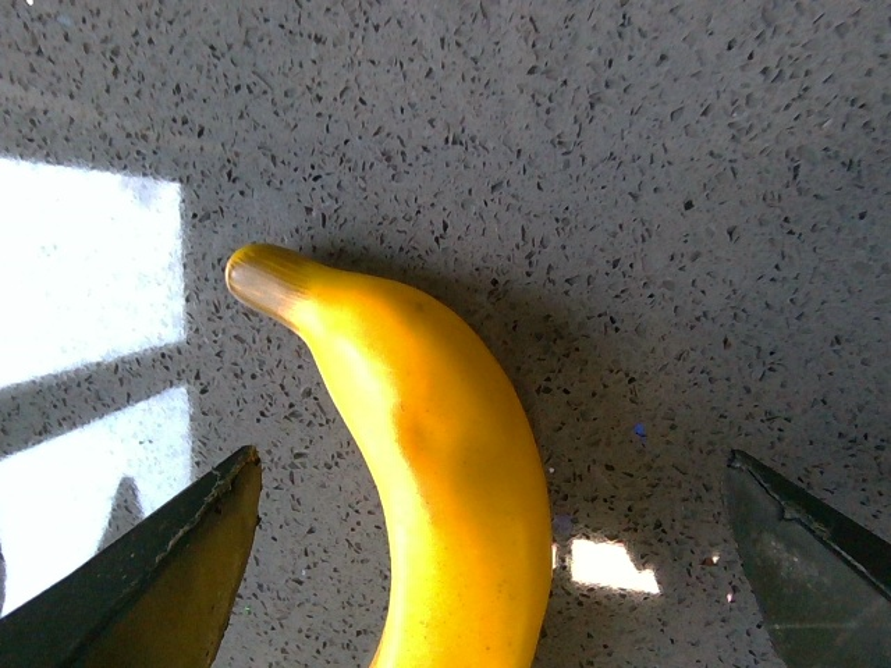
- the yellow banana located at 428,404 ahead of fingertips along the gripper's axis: 1.9 cm
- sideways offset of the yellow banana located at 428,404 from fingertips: 1.2 cm to the left
